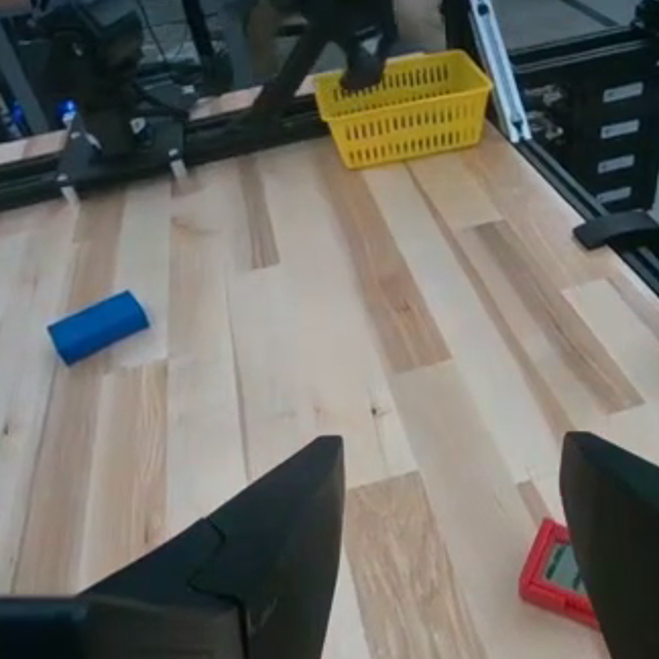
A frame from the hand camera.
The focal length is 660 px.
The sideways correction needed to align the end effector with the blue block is 22.2 cm left.
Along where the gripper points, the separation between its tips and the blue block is 33.4 cm.
